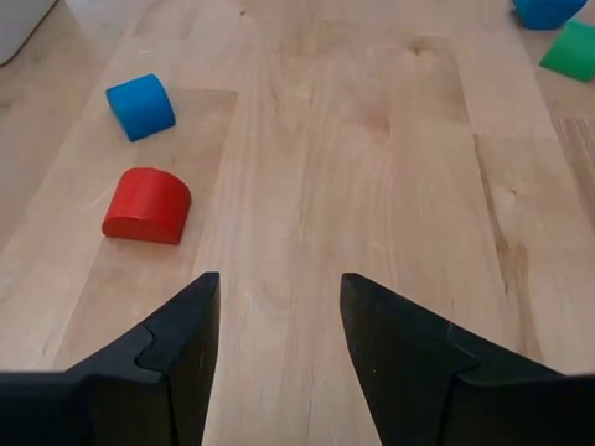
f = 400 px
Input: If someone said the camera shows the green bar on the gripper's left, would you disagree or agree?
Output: disagree
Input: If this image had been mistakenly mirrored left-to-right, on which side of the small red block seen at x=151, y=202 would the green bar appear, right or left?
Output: left
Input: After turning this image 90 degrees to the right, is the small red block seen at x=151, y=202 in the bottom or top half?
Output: top
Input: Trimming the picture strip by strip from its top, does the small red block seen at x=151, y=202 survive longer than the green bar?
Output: yes
